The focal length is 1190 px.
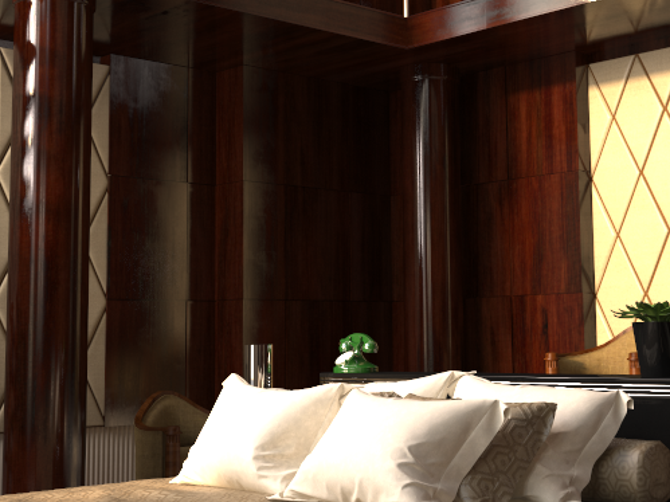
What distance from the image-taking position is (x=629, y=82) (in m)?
5.75

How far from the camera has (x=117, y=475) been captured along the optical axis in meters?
5.90

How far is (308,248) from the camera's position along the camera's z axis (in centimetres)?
642

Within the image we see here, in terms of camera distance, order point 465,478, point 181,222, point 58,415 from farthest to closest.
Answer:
point 181,222 > point 58,415 > point 465,478

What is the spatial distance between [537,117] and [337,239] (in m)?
1.31

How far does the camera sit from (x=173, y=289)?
6.13m

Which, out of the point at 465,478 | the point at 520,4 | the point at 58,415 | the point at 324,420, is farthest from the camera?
the point at 520,4

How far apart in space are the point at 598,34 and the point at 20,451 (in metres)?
3.17

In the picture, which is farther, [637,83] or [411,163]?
[411,163]

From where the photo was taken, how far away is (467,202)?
21.0 feet

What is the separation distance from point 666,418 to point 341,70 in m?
3.72

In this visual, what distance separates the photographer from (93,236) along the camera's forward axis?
19.2ft

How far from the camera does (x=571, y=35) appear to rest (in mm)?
5604

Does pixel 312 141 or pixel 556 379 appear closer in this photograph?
pixel 556 379

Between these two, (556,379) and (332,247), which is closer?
(556,379)

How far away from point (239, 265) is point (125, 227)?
0.61m

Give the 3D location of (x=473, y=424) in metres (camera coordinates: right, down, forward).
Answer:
(0.31, 0.39, 2.70)

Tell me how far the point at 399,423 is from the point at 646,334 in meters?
0.80

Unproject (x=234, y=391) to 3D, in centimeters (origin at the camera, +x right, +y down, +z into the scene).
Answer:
(-27, 38, 328)

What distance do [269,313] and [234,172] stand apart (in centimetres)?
75

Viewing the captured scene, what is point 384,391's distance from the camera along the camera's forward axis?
3402 millimetres

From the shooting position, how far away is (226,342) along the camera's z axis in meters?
6.21

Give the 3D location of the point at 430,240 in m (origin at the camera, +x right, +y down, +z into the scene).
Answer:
(0.49, -0.05, 6.13)
